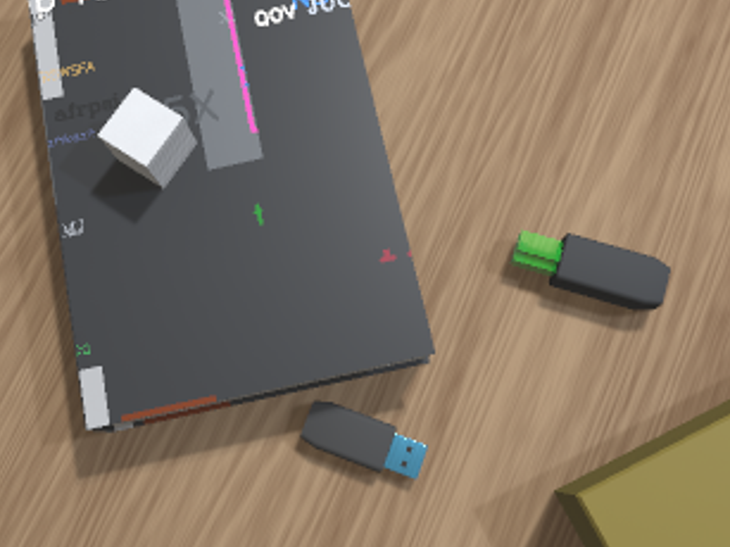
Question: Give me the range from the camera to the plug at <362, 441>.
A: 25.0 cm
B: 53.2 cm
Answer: A: 25.0 cm

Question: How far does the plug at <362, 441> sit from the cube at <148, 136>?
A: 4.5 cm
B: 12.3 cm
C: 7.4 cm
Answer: B: 12.3 cm

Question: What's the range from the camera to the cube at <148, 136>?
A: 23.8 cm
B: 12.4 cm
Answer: A: 23.8 cm

